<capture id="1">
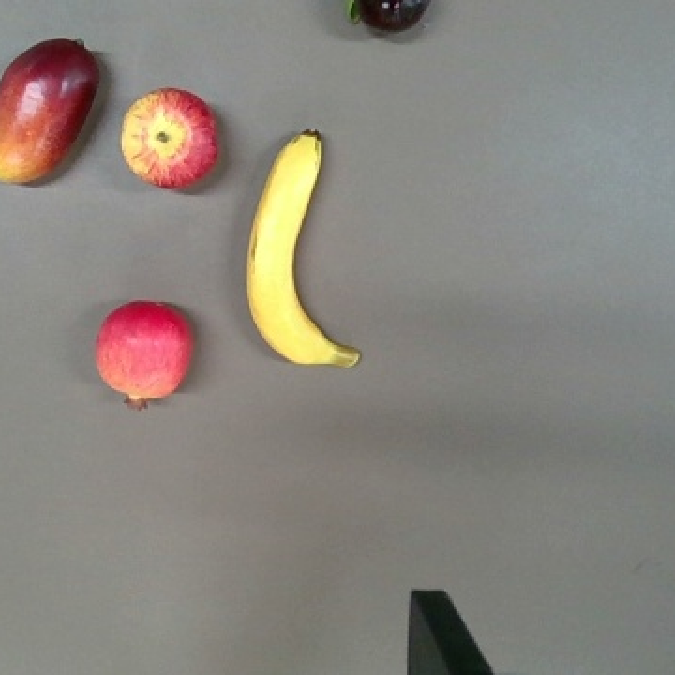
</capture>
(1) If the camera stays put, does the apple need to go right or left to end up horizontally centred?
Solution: right
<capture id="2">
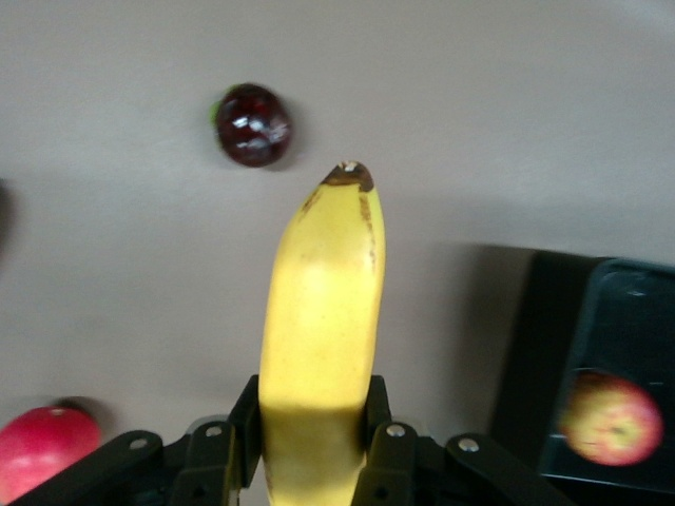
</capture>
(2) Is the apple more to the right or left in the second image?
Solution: right
